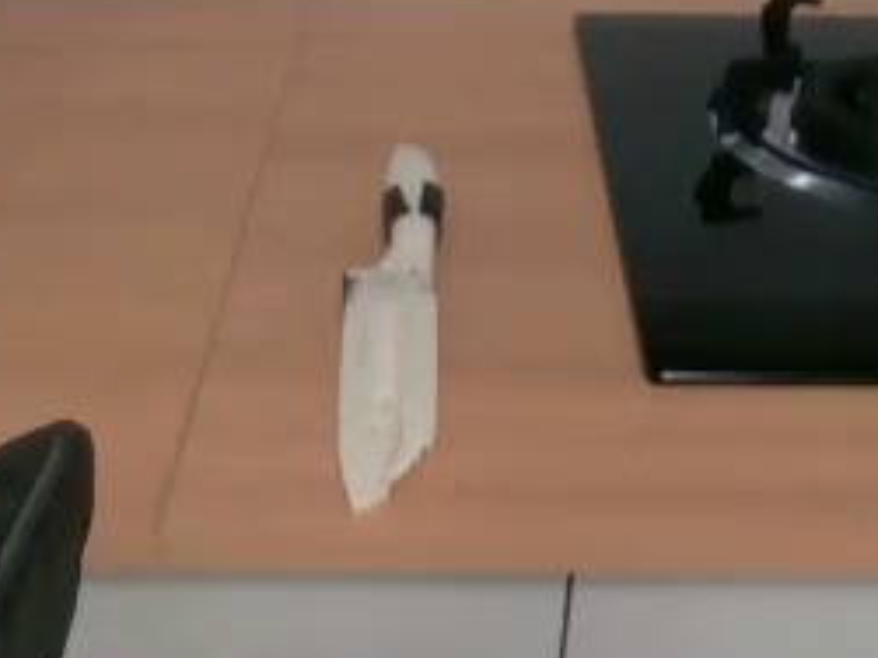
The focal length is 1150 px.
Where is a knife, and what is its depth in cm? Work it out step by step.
Position in the image: (390, 351)
Edges: (345, 326), (436, 329)
Size in pixels = sqrt((436 - 345)**2 + (329 - 326)**2) = 91 px
True size ~ 3.9 cm
Distance from the camera = focal length * true size / size in pixels = 1150 * 3.9 / 91 = 49.3 cm
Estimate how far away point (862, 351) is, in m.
0.503
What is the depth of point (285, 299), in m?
0.534
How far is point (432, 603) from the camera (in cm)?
45.6
